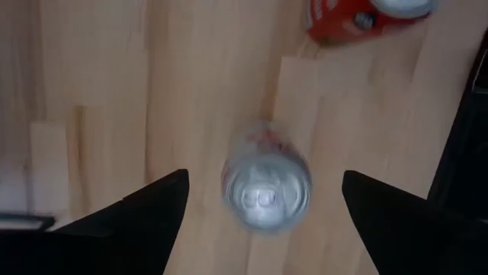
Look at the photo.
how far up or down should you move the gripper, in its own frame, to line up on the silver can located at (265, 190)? The up/down move of the end effector in its own frame that lines it up with the silver can located at (265, 190) is 1.1 in down.
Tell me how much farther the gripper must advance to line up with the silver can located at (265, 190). The silver can located at (265, 190) is 1.6 in ahead.
